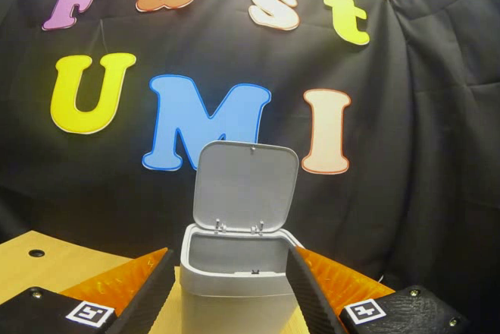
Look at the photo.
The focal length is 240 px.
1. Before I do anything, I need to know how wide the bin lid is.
19.3 cm
